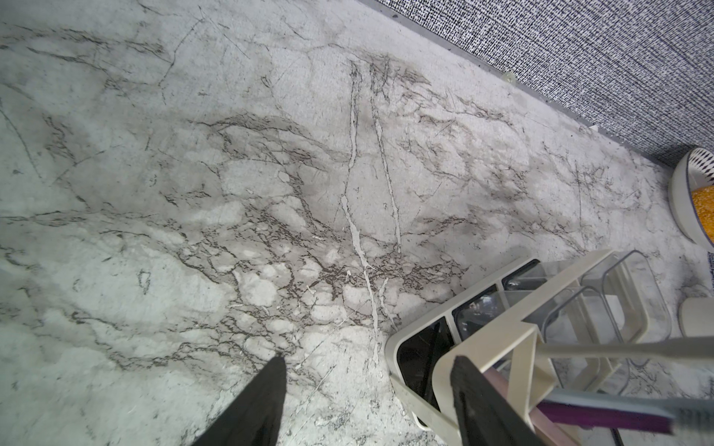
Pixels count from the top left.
front-most of pixel (465, 41), pixel (351, 330): pixel (351, 330)
larger camera distance pixel (542, 254) or pixel (89, 266): pixel (542, 254)
pixel (201, 86) depth value: 22.4 centimetres
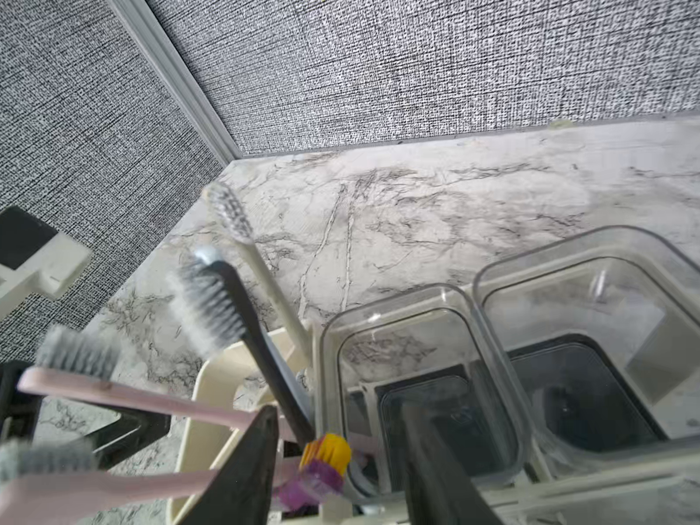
larger camera distance pixel (302, 100) or pixel (586, 35): pixel (302, 100)
pixel (307, 257) depth value: 37.4 centimetres
